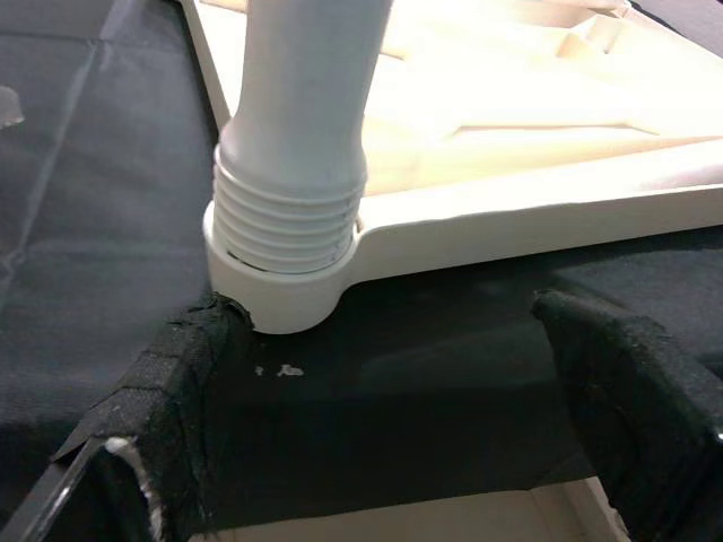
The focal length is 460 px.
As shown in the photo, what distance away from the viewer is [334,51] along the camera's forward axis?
9.4cm

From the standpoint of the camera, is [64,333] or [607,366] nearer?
[607,366]

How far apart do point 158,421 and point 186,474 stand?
14 mm

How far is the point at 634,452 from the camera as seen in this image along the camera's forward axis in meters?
0.07

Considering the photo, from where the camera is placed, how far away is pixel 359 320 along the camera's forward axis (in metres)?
0.16

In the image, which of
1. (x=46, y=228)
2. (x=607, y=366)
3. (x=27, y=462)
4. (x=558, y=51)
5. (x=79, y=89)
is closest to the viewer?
(x=607, y=366)

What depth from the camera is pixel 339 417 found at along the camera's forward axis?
145 millimetres

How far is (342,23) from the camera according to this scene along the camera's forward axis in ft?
0.30

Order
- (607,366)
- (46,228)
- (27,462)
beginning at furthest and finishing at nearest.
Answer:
(46,228) → (27,462) → (607,366)

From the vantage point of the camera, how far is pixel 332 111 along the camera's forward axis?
105mm

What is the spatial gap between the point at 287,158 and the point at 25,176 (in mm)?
124

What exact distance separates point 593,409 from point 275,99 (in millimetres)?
90

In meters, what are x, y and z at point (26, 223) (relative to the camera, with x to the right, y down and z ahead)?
(-0.116, -0.017, 0.156)

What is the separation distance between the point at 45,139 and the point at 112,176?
0.04 m

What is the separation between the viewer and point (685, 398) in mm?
62

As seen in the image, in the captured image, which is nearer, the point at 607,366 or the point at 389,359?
the point at 607,366

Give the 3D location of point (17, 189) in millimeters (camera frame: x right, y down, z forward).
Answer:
(-126, -30, 165)

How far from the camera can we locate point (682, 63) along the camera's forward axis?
1.073 feet

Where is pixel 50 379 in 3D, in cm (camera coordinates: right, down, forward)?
(-8.6, 3.0, 12.3)

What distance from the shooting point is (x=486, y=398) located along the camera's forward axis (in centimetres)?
15.7

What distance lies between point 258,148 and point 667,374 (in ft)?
0.31

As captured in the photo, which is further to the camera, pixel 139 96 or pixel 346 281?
pixel 139 96

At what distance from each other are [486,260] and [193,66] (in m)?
0.19
